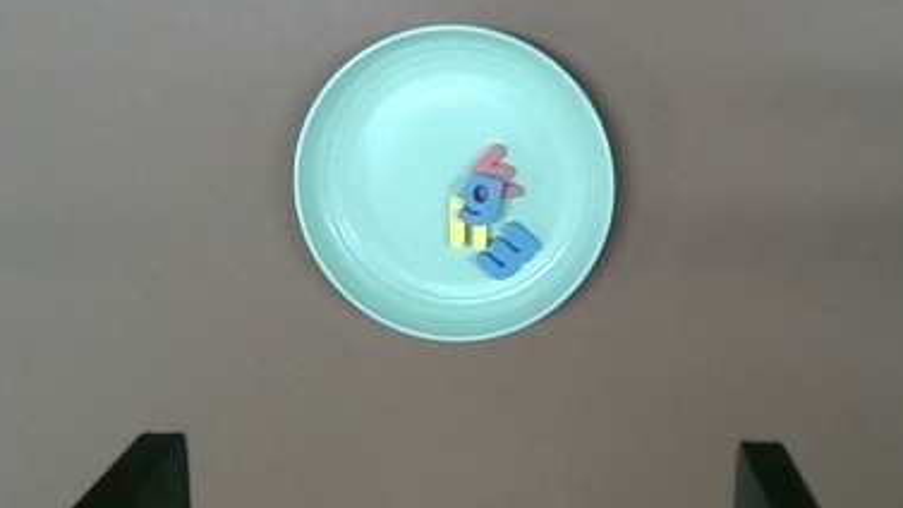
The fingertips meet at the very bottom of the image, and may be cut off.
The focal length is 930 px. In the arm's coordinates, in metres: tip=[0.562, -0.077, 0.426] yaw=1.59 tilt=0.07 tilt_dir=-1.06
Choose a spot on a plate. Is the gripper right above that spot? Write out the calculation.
Plate: pixel (401, 128)
Where the gripper would land: (545, 154)
Offset right in the image ≈ -0.092 m
Offset up in the image ≈ 0.018 m
Image right, in the arm's axes = (cos(yaw), sin(yaw)) = (cos(1.59), sin(1.59)) = (-0.019, 1.000)
Image up, in the arm's axes = (-sin(yaw), cos(yaw)) = (-1.000, -0.019)
Move = offset right × image right + offset up × image up = -0.092 × (-0.019, 1.000) + 0.018 × (-1.000, -0.019) = (-0.016, -0.092) m
New position = tip + move = (0.562, -0.077) + (-0.016, -0.092) = (0.546, -0.169) m
Length of the move = √((-0.016)² + (-0.092)²) = 0.093 m
Lined up (within 0.02 m)? 0.093 ≥ 0.02, so no
